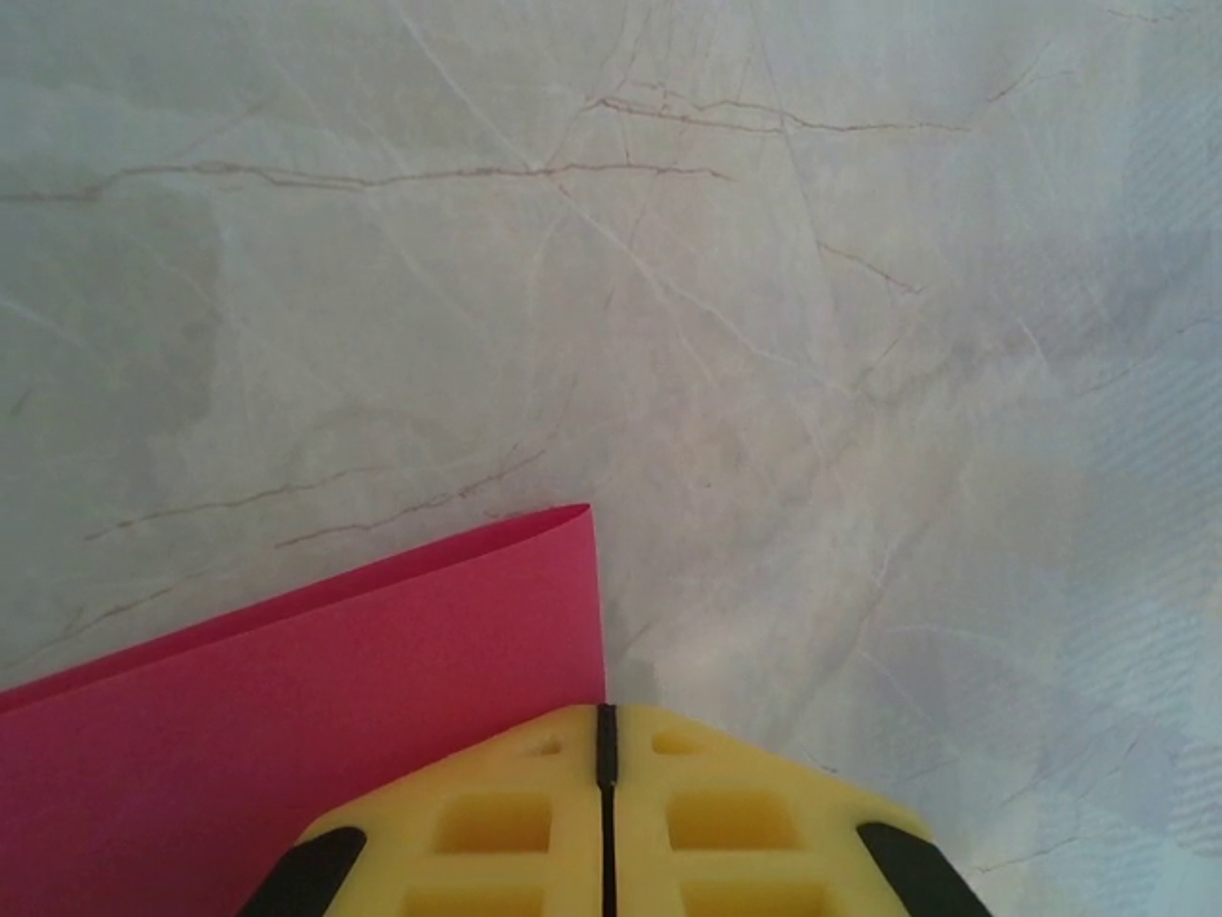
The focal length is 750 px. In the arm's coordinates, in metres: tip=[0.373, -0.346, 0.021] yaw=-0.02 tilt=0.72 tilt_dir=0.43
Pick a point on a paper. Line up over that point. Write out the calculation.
Paper: at (167, 765)
Where the gripper would land: (595, 737)
Gap right in the picture ≈ -0.046 m
Gap up in the picture ≈ 0.014 m (as if seen from straight overhead; perspective puts the point's pixel below the landing spot)
Picture right, in the arm's axes = (cos(yaw), sin(yaw)) = (cos(-0.02), sin(-0.02)) = (1.000, -0.020)
Picture up, in the arm's axes = (-sin(yaw), cos(yaw)) = (0.020, 1.000)
Move = gap right × picture right + gap up × picture up = -0.046 × (1.000, -0.020) + 0.014 × (0.020, 1.000) = (-0.046, 0.015) m
Target = tip + move = (0.373, -0.346) + (-0.046, 0.015) = (0.327, -0.331) m
Distance to move = √((-0.046)² + 0.015²) = 0.048 m
Lined up to begin with (within 0.02 m)? 0.048 ≥ 0.02, so no
